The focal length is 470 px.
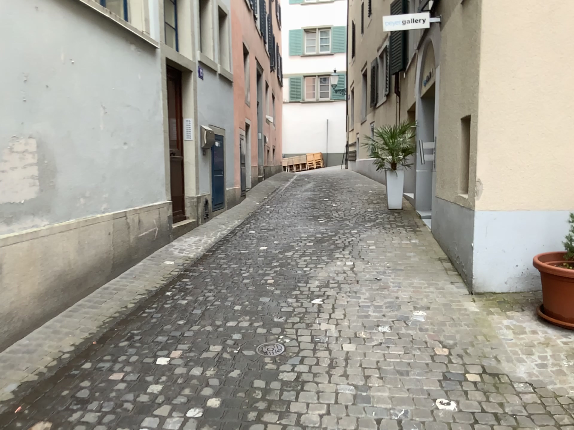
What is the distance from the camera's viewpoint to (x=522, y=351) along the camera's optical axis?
2988 millimetres

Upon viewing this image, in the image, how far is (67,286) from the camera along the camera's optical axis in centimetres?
377

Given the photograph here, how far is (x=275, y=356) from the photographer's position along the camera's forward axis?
303 cm

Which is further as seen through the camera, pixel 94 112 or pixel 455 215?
pixel 455 215

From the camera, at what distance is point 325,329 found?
340cm

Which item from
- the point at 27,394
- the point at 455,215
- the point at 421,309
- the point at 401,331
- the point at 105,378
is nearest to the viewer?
the point at 27,394

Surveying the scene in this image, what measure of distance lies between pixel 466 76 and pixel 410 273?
1874mm

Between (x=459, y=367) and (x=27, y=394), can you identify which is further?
(x=459, y=367)

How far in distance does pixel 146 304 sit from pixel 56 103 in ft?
5.69

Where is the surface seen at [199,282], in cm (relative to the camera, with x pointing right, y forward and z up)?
(-79, 456, -64)

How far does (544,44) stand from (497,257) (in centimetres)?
176

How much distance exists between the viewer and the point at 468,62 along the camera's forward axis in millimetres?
4066

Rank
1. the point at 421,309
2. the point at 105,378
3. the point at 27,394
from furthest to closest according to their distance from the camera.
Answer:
the point at 421,309 > the point at 105,378 > the point at 27,394

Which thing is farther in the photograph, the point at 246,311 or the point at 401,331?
the point at 246,311

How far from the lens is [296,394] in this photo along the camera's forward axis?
2586mm

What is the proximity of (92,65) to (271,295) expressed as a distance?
251 centimetres

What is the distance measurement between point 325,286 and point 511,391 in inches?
77.3

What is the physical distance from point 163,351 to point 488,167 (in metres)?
2.95

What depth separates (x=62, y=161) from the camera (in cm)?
368

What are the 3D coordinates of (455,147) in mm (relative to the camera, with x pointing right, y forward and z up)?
(1687, 4633, 658)

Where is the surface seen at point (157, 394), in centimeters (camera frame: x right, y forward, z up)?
(-69, 262, -99)

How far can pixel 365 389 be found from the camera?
262cm

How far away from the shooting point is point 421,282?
435cm
